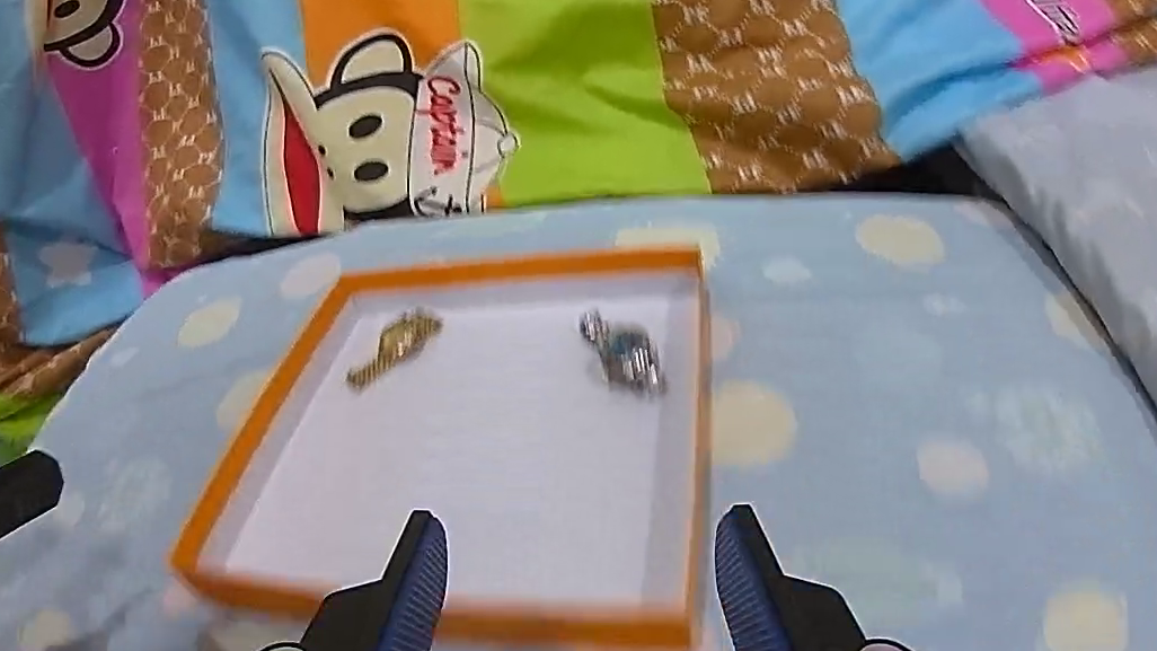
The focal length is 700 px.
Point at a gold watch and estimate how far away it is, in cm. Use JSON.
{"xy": [396, 348], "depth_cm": 36.8}
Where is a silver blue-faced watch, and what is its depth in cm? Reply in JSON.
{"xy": [625, 354], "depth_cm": 31.9}
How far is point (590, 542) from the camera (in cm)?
26.3
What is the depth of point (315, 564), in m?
0.276
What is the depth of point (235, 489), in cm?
29.2
